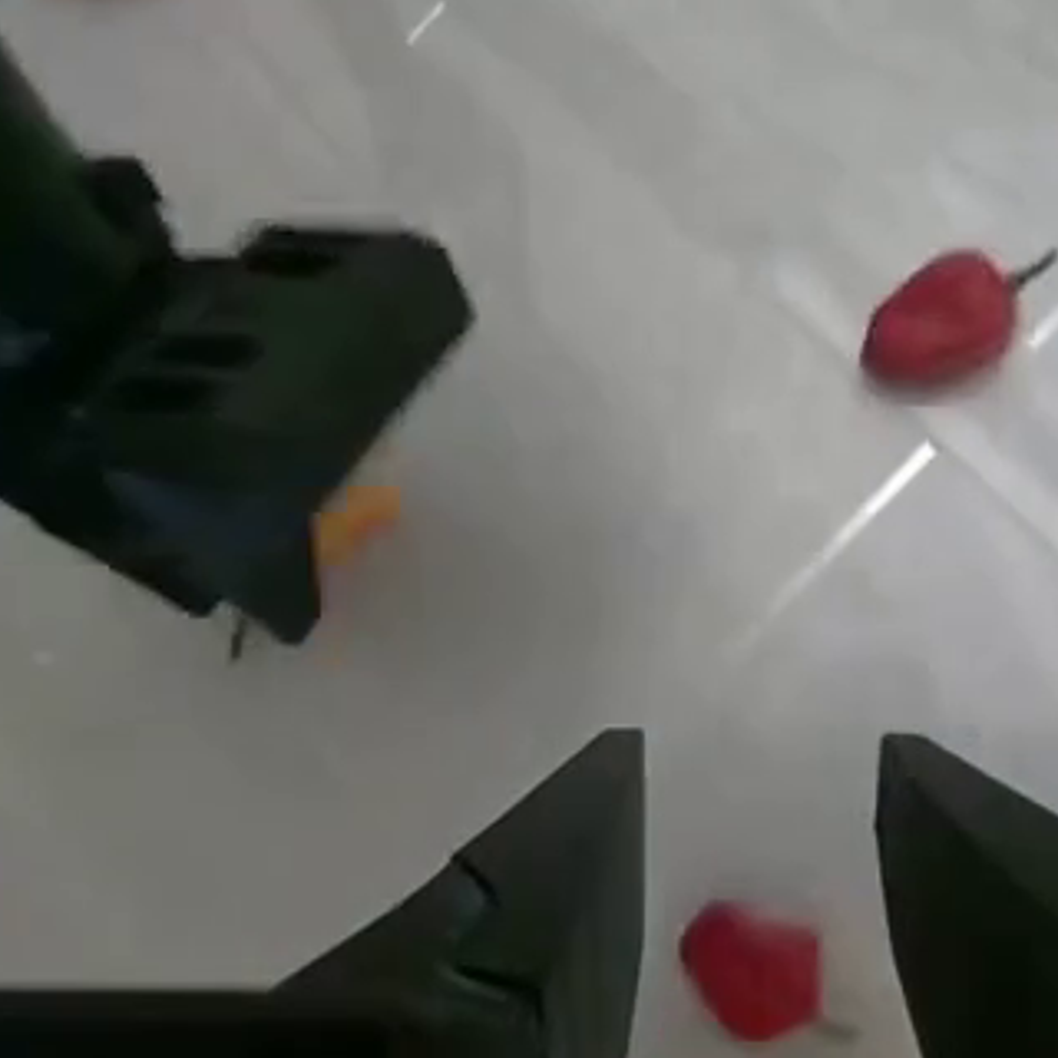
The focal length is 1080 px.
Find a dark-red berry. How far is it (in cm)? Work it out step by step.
Pixel: (752, 970)
Opposite edges: (748, 902), (754, 1044)
Apparent size = sqrt((754 - 748)^2 + (1044 - 902)^2) = 142 px
True size: about 3.4 cm
Depth = focal length * true size / apparent size = 1080 * 3.4 / 142 = 25.9 cm
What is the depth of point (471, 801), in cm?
29.2
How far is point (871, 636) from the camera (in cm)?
27.7
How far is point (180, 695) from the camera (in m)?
0.312
